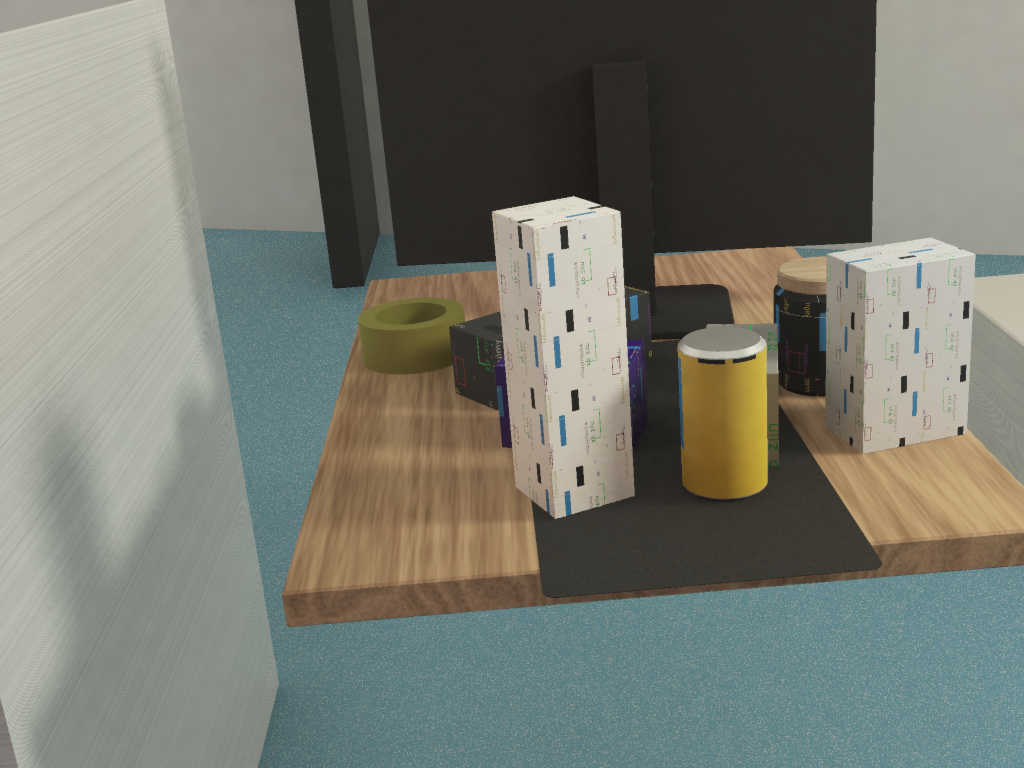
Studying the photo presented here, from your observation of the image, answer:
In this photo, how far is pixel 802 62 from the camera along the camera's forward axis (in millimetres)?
1303

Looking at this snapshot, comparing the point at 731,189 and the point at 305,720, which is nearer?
the point at 731,189

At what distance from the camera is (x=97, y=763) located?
1.091 meters

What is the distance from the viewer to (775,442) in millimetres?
1014

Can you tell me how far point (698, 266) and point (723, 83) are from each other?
324mm

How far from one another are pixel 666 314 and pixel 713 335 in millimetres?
427

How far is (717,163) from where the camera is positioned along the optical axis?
1.349m

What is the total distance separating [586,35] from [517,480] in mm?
536

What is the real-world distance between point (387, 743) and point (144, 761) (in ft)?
1.812

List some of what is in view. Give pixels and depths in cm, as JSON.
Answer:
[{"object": "box", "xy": [898, 343], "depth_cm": 100.7}, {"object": "monitor", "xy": [630, 126], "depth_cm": 131.8}]

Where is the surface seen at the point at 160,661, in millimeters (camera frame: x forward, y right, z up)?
(1299, -360, -284)

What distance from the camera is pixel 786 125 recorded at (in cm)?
132.7

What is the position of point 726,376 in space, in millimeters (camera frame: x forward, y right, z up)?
(930, 157, 6)

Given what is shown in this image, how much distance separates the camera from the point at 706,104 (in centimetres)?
132.8

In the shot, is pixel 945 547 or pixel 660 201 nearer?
pixel 945 547

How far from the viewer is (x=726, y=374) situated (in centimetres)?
93.0

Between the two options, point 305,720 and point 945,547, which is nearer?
point 945,547

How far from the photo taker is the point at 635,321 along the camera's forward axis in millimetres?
1267
